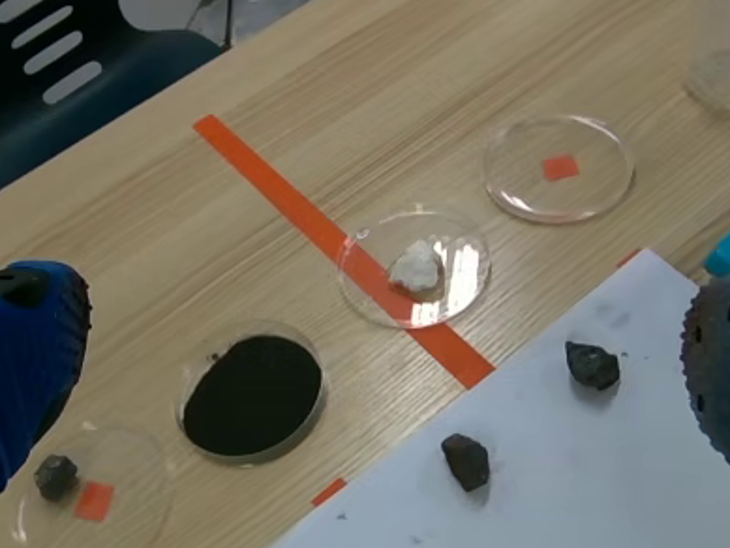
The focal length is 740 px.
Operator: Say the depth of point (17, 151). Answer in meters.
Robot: 1.10 m
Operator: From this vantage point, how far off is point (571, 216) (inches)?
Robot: 18 in
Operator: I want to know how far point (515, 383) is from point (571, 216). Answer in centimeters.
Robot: 12 cm
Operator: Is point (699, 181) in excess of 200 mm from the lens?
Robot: yes
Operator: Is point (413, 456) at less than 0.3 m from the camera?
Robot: no
